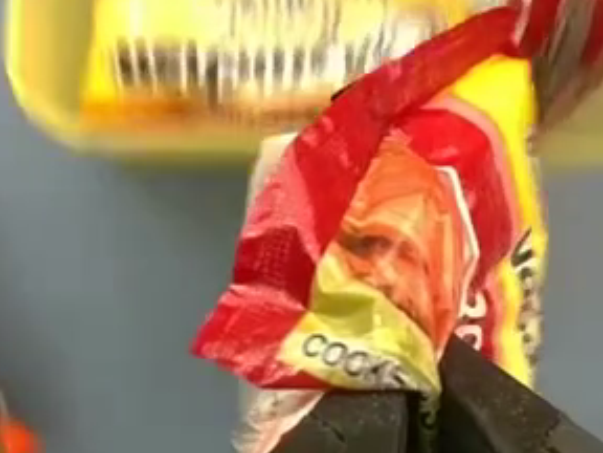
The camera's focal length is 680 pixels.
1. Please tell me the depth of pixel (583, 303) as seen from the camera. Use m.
0.255 meters or so.
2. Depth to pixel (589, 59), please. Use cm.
It's 16.4 centimeters away.
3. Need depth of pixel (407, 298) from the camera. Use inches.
The camera is 3.5 inches from pixel (407, 298).
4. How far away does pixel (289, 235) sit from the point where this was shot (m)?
It's roughly 0.097 meters from the lens.
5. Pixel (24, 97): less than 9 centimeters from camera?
no
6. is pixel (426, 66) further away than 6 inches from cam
no
